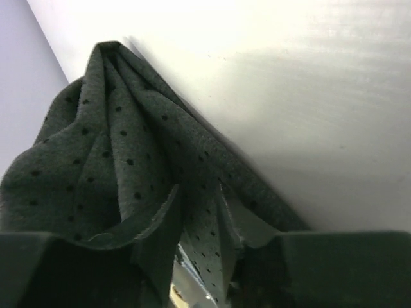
What is the distance between the camera and the spot at pixel (x=91, y=139)? Write numbers in words. one hundred sixty-two millimetres
What's the range from the camera to the grey skirt at (x=109, y=147)? Write numbers in words. one hundred sixty-six millimetres
What's the camera depth reading for the spot at pixel (x=55, y=278)? Write numbers in words. thirty-five millimetres
Tell me which of the spot at pixel (x=60, y=67) and the spot at pixel (x=272, y=42) sits nearer to the lens. the spot at pixel (x=272, y=42)
Need depth of the spot at pixel (x=160, y=150) from the camera. Write numbers in words. one hundred eighty-three millimetres
Looking at this photo, what's the depth of the spot at pixel (x=137, y=284)? Write numbers in words. sixty-two millimetres
Find the distance between the spot at pixel (x=357, y=46) and the camera. Write numbers in words. sixty-eight millimetres
